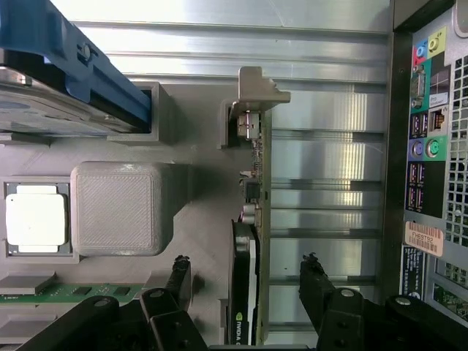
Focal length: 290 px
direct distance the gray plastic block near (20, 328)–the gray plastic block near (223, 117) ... 21.8cm
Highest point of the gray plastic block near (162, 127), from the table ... 4.1cm
